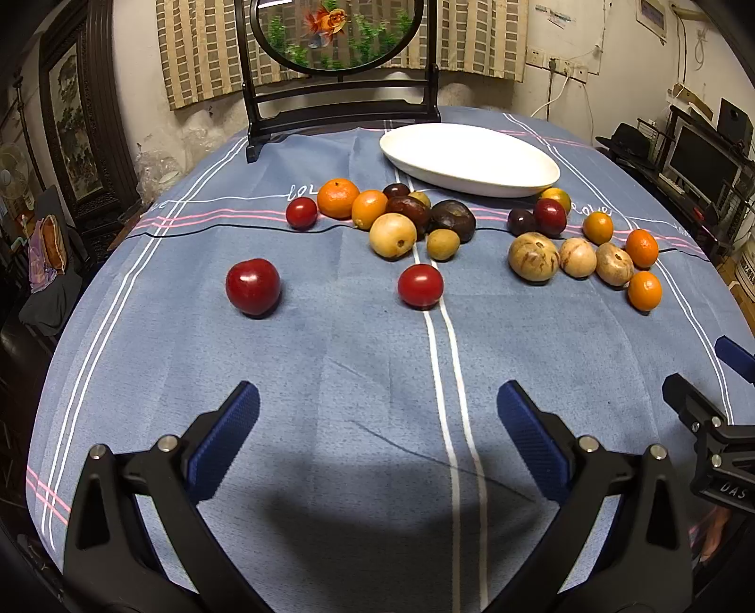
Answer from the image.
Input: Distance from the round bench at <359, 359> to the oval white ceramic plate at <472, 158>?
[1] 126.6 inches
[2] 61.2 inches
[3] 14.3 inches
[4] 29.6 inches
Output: 3
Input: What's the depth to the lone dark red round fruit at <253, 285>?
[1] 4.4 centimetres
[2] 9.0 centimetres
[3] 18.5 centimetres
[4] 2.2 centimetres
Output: 3
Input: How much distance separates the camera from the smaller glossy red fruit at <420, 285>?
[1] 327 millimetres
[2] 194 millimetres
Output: 2
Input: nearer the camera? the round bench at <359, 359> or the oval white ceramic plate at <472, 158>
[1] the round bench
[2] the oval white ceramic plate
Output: 1
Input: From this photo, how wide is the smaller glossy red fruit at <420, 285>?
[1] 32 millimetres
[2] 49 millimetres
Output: 1
